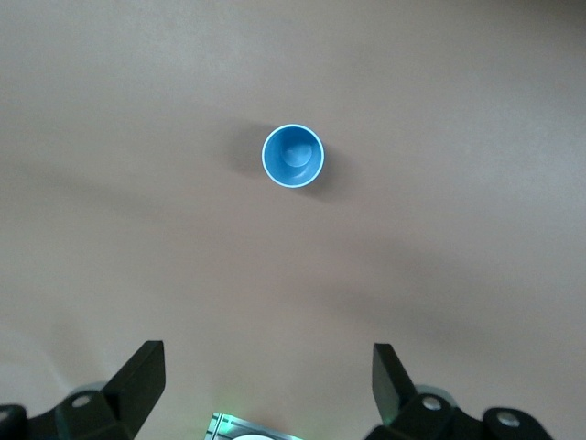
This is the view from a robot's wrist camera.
(1) Is the cup at (293, 156) less than 30 centimetres out from the lens? (yes/no)
Solution: no
(2) What's the range from the camera to the point at (500, 250) in cm? Leave out the unit.
Solution: 57.0
(3) What distance separates the point at (139, 26) from the camera in cm? Leave out the unit.
Solution: 51.1
(4) How far off is the point at (493, 257) from whoever took this picture in cm? Leave out the unit.
Solution: 57.4
(5) Report the depth value at the point at (191, 407). Measure in cm. Leave out the unit.
Solution: 68.1
(6) For this image, determine the depth of the point at (462, 93). Measure in cm. Leave out the unit.
Solution: 51.3
(7) Tell me the distance between the camera and the point at (136, 19). Measure in cm. Leave out the unit.
Solution: 50.9
(8) Need depth of the point at (31, 421) from the camera. Measure in cm. Leave out the unit.
Solution: 10.2
